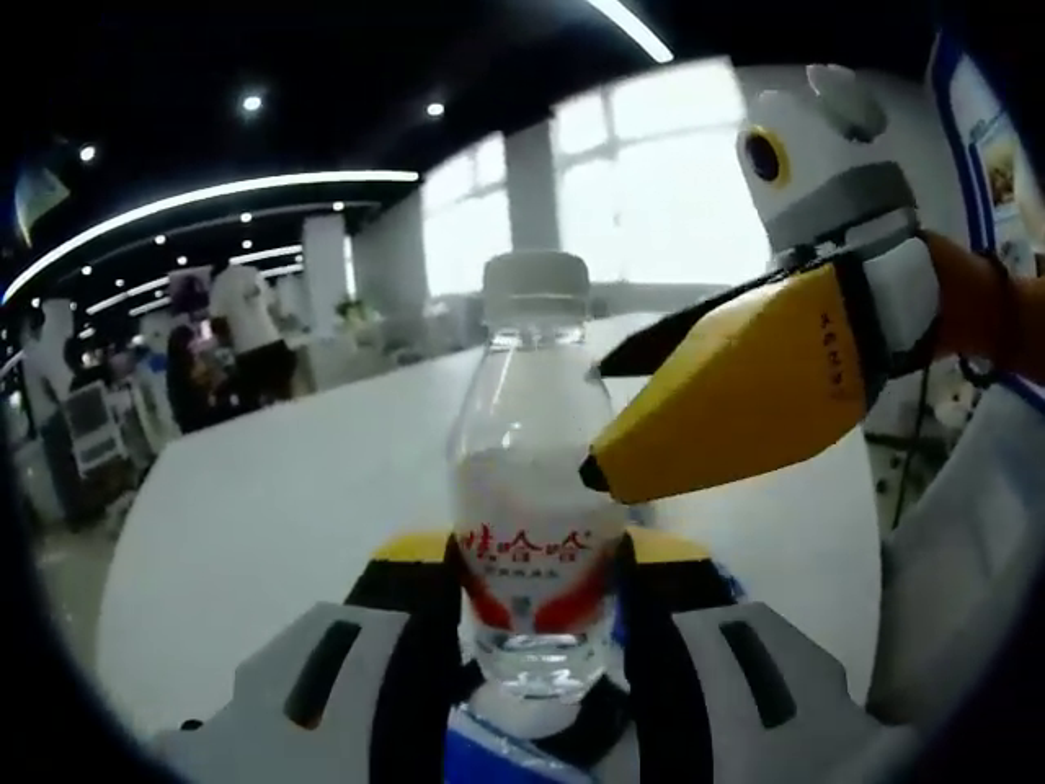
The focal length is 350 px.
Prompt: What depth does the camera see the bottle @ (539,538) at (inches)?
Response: Estimated at 3.3 inches.

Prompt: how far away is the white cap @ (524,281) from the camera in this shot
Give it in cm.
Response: Roughly 9.1 centimetres.

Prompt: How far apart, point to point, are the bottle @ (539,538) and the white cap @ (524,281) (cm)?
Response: ~6.8 centimetres

